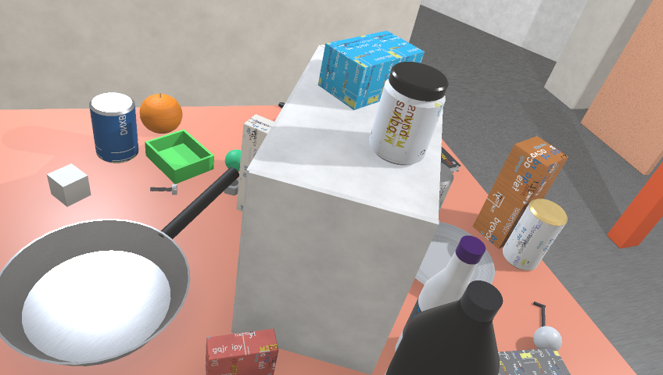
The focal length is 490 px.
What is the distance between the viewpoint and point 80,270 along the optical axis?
0.710m

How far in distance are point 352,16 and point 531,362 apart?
0.875 metres

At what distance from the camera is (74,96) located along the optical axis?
3.659ft

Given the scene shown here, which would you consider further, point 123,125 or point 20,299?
point 123,125

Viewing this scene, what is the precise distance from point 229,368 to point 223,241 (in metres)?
0.254

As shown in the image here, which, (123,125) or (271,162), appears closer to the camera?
(271,162)

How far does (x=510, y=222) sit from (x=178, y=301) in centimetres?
57.6

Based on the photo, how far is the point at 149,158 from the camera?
3.051 feet

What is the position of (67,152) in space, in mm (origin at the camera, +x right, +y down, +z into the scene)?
(-485, -64, 904)

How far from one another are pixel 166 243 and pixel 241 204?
162 mm

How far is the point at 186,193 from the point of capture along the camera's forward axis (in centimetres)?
87.9

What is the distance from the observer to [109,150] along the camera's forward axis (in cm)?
88.1

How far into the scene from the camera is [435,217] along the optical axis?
0.499 metres

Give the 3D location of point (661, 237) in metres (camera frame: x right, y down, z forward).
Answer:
(1.562, 0.235, 2.324)

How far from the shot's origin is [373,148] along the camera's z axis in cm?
55.9

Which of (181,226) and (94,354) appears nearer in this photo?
(94,354)

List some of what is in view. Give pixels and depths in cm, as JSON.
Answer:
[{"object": "block", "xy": [69, 184], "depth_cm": 78.4}, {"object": "pan", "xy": [98, 287], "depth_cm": 69.4}, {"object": "tray", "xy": [179, 155], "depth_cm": 95.1}, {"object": "jar", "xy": [408, 112], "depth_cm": 50.9}]

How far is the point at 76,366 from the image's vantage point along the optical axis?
606 mm
